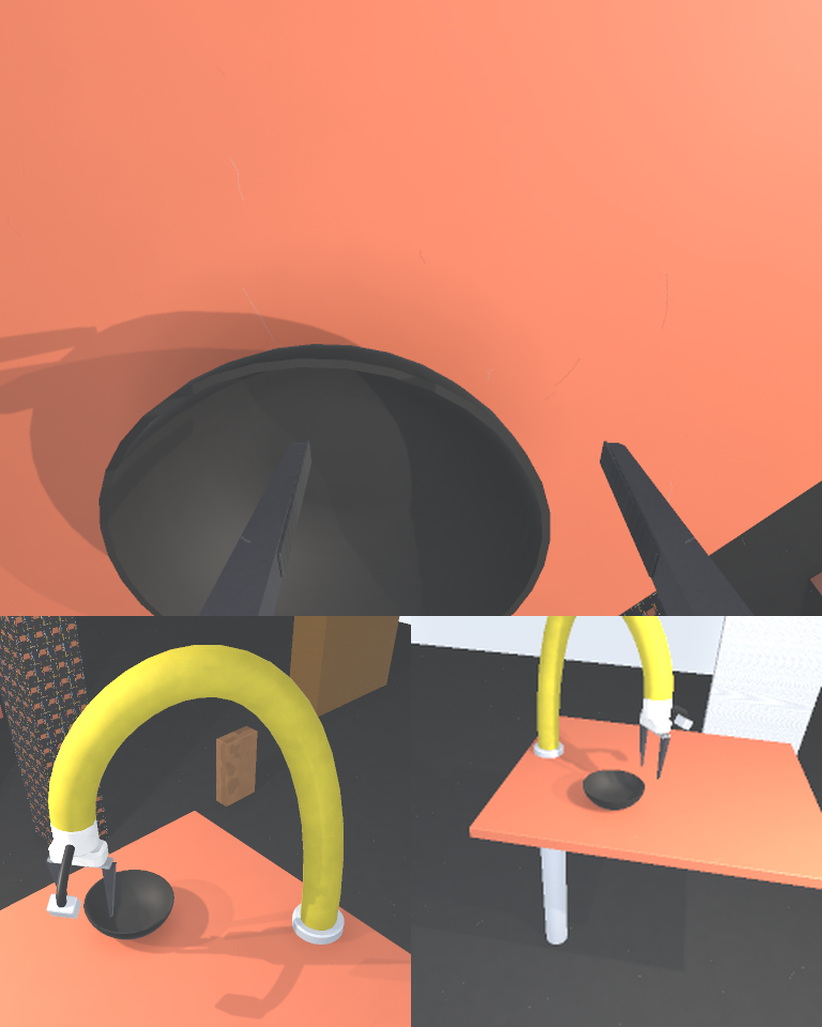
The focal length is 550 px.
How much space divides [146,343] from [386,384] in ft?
0.316

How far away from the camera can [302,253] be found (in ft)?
0.661

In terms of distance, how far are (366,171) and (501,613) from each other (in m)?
0.177

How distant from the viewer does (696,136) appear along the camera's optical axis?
0.184 metres

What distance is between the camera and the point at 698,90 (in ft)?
0.584

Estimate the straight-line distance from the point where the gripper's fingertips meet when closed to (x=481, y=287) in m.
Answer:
0.092

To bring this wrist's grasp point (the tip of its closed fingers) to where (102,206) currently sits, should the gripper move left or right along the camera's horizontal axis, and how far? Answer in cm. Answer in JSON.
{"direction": "left", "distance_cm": 11.8}

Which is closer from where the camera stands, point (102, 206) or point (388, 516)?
point (102, 206)

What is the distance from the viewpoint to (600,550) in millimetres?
274

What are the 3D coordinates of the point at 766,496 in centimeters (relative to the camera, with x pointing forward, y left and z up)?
(25.9, -16.7, -8.9)

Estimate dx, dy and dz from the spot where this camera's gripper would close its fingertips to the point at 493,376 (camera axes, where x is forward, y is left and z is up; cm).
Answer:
(9.9, -2.3, 0.5)

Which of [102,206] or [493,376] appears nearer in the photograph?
[102,206]

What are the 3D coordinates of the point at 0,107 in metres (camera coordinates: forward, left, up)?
(0.178, 0.133, 0.065)

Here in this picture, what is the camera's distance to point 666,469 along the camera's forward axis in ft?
0.821

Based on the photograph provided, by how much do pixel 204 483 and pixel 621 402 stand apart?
0.179 m

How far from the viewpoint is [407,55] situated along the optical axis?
0.172 metres

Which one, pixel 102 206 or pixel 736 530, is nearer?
pixel 102 206

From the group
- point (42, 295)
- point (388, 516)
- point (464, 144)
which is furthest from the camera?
point (388, 516)

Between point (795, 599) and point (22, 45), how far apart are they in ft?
7.271

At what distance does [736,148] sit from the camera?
0.611ft

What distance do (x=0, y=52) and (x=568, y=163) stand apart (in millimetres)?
185

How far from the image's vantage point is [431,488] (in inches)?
9.70

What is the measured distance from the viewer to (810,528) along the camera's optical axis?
5.055ft

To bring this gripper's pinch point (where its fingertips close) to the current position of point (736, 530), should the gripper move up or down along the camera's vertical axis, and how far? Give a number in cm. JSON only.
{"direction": "down", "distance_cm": 7.6}

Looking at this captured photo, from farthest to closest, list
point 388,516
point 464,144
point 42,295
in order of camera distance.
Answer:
point 388,516
point 42,295
point 464,144

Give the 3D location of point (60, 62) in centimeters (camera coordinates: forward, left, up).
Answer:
(17.2, 11.0, 7.7)

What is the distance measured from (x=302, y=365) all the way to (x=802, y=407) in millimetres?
215
